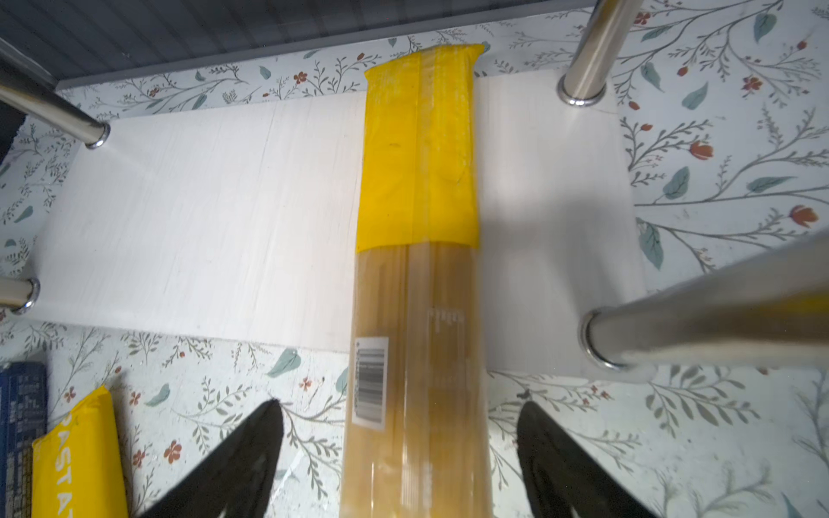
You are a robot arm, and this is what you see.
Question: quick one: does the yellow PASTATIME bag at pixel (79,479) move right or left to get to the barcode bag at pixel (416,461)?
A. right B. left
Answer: A.

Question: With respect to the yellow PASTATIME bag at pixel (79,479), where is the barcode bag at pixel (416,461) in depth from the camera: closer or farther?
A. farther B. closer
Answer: B.

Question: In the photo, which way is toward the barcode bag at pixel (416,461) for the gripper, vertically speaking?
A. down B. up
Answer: A.

